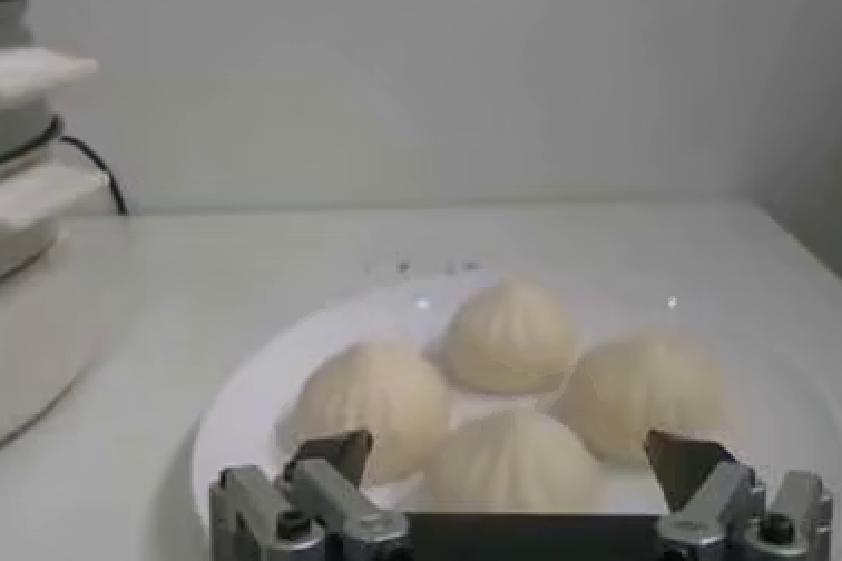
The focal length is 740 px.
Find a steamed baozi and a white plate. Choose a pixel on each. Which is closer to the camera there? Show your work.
Steamed baozi: pixel (515, 464), depth ~ 29.2 cm
White plate: pixel (787, 435), depth ~ 37.4 cm
Compare the depths: 29.2 < 37.4
Closer to the camera: steamed baozi
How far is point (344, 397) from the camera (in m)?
0.351
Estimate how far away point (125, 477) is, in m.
0.373
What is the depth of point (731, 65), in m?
0.706
